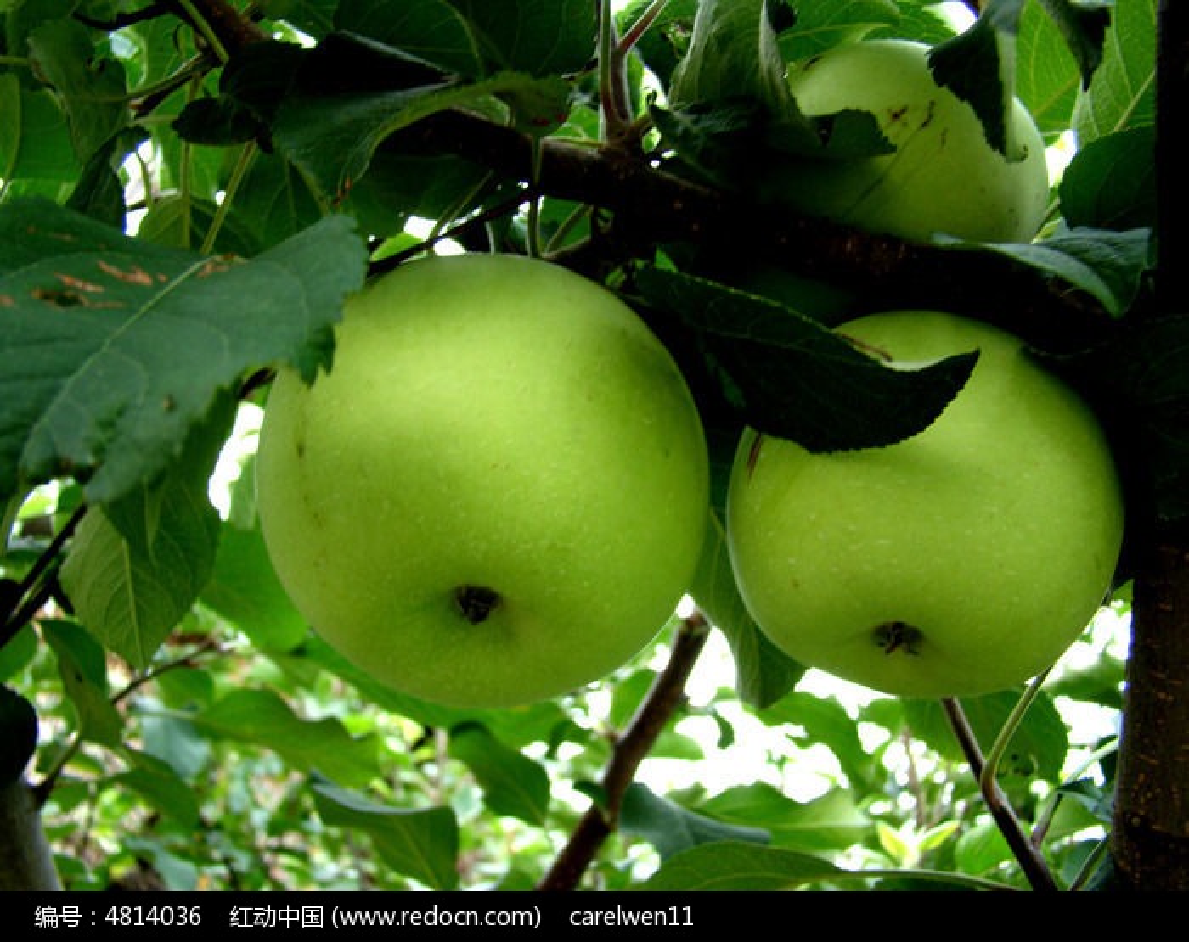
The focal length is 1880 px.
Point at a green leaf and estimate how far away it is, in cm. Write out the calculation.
Pixel: (804, 370)
Endpoints: (637, 285), (929, 421)
Size in the image = √((929 - 637)² + (421 - 285)²) = 322 px
Real size ≈ 5.6 cm
Depth = focal length · real size / size in the image = 1880 · 5.6 / 322 = 32.7 cm
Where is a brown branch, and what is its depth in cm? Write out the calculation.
Pixel: (773, 235)
Endpoints: (411, 128), (1110, 331)
Size in the image = √((1110 - 411)² + (331 - 128)²) = 728 px
Real size ≈ 13.9 cm
Depth = focal length · real size / size in the image = 1880 · 13.9 / 728 = 35.9 cm
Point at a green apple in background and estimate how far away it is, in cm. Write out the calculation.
Pixel: (484, 482)
Endpoints: (386, 683), (583, 279)
Size in the image = √((583 - 386)² + (683 - 279)²) = 449 px
Real size ≈ 7.8 cm
Depth = focal length · real size / size in the image = 1880 · 7.8 / 449 = 32.7 cm
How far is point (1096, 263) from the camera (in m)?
0.33
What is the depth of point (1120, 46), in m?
0.40
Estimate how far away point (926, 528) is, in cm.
33.2
